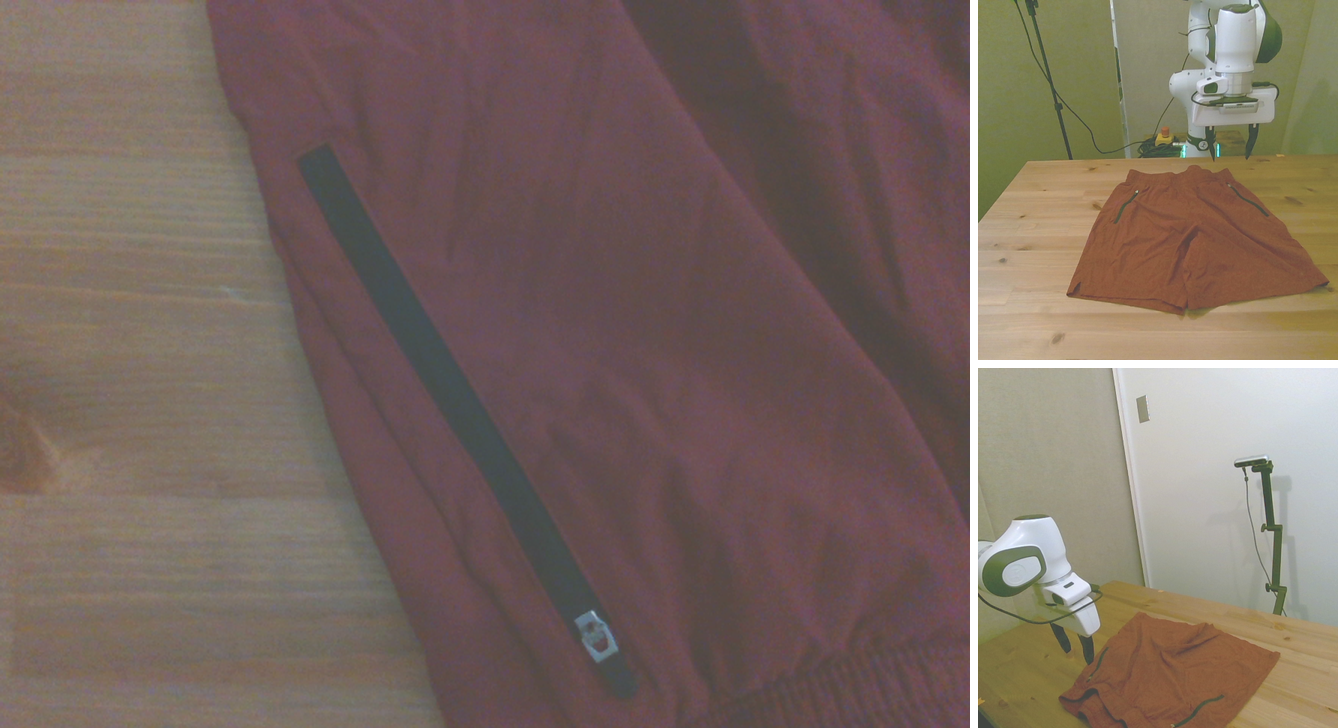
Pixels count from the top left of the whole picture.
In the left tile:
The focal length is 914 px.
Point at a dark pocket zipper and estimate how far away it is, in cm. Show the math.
Position in the image: (454, 410)
Edge pixels: (309, 154), (633, 695)
Size in pixels = √((633 - 309)² + (695 - 154)²) = 631 px
Real size ≈ 16.5 cm
Depth = focal length × real size / size in pixels = 914 × 16.5 / 631 = 23.9 cm
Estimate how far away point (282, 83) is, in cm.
25.6
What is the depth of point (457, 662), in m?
0.234
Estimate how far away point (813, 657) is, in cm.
23.0
